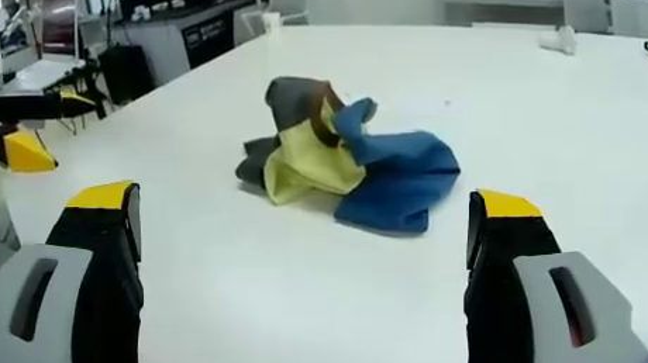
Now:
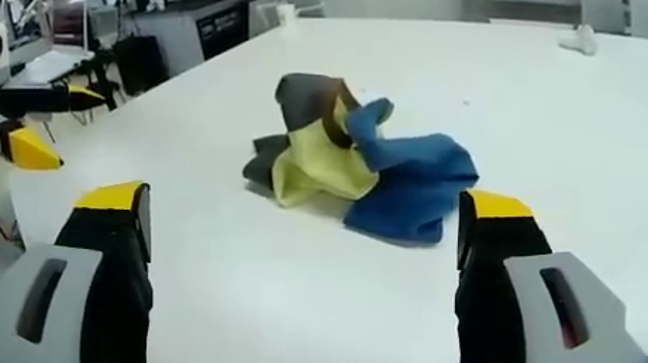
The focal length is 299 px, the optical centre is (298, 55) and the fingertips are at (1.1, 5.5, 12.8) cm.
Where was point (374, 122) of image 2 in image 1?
[359, 121]
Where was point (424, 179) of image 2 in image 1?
[407, 172]
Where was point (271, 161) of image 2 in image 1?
[262, 160]
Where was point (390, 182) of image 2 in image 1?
[376, 176]
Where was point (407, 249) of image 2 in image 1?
[396, 240]
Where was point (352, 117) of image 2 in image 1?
[339, 117]
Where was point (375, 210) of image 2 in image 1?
[363, 203]
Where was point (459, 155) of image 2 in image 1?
[441, 150]
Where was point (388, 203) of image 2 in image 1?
[375, 196]
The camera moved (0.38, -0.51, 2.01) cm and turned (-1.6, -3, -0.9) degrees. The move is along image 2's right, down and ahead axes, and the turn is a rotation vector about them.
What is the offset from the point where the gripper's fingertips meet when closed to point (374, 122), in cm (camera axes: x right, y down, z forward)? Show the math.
Match in image 1: (359, 121)
Lens distortion: small
With the camera's turn undone = (359, 121) rotated by (1.6, 3, 0.9) degrees = (374, 114)
Parallax in y = 114 - 122 = -8 px, too small to triangulate
Estimated depth ≈ 27.7 cm
Right of the camera ≈ 7.3 cm
Down from the camera ≈ 6.5 cm
From the fingertips = (right, down, depth) - fingertips = (7.3, 6.5, 27.7) - (1.1, 5.5, 12.8) = (6.2, 1.0, 14.9) cm
Between the fingers? no
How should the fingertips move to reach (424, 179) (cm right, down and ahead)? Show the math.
Match in image 1: (407, 172)
Lens distortion: too large to triangulate
Estimated depth ≈ 27.4 cm
Right of the camera ≈ 13.2 cm
Down from the camera ≈ 13.0 cm
From the fingertips = (right, down, depth) - fingertips = (13.2, 13.0, 27.4) - (1.1, 5.5, 12.8) = (12.1, 7.5, 14.6) cm
Between the fingers? no
